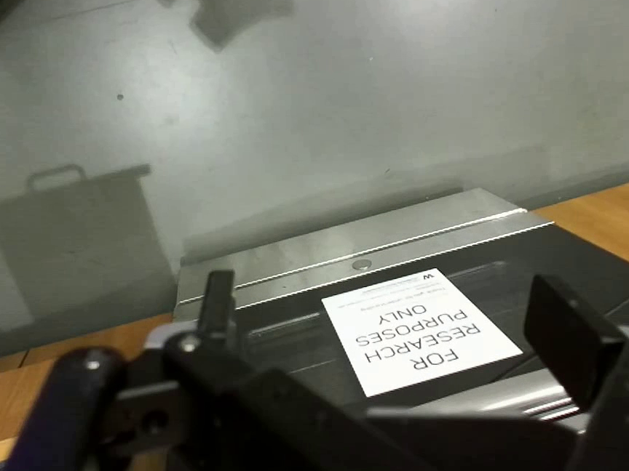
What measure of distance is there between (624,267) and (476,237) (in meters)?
0.282

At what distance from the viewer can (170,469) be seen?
25.63 inches

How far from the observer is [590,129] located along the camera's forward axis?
140.5 centimetres

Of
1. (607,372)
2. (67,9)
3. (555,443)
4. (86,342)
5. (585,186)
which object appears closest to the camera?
(555,443)

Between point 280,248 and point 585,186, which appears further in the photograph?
point 585,186

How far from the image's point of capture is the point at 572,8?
4.212ft

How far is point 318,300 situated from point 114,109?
2.034ft

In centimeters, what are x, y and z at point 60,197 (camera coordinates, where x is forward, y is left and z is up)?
(118.7, 58.0, 8.7)

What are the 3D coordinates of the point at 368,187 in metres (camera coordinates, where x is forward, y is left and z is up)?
(1.342, -0.134, 0.121)

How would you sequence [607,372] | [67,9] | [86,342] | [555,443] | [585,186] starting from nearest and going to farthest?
[555,443]
[607,372]
[67,9]
[86,342]
[585,186]

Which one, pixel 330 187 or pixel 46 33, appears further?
pixel 330 187

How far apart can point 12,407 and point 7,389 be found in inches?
1.49

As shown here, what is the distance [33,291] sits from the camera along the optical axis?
124.6cm

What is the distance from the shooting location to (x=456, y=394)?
639 millimetres

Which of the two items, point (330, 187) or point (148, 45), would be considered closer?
point (148, 45)

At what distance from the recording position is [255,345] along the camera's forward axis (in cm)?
88.4

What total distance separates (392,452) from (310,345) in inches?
30.86

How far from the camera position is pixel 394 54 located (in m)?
1.244

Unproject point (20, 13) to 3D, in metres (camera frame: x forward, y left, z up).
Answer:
(1.054, 0.596, 0.451)

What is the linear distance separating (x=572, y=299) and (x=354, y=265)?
95.4 centimetres

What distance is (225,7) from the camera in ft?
3.730

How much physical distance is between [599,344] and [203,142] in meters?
1.160

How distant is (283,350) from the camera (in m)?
0.850
